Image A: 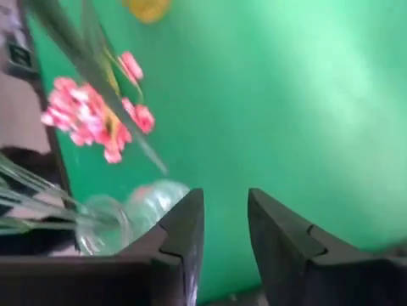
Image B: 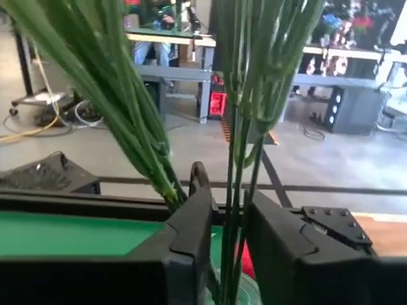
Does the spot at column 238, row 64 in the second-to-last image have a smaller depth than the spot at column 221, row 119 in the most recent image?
yep

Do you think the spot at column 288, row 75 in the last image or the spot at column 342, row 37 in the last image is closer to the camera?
the spot at column 288, row 75 in the last image

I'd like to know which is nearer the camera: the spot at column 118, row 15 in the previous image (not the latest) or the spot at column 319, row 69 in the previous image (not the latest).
the spot at column 319, row 69 in the previous image (not the latest)

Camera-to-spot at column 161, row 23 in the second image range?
approx. 274 centimetres

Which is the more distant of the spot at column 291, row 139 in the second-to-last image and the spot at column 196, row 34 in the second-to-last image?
the spot at column 196, row 34 in the second-to-last image

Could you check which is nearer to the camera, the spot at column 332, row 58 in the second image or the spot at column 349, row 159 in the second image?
the spot at column 349, row 159 in the second image

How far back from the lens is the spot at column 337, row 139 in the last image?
approx. 293 centimetres

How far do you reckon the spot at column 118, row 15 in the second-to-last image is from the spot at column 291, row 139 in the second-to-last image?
approx. 30 centimetres

